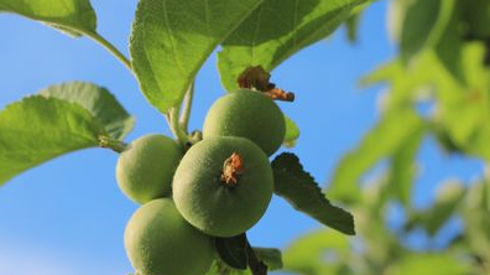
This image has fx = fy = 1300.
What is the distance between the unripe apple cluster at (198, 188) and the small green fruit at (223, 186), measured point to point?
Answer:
0.006 m
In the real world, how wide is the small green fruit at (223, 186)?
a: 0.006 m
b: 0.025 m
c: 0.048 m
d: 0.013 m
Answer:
b
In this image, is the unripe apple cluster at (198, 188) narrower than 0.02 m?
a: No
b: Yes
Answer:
a
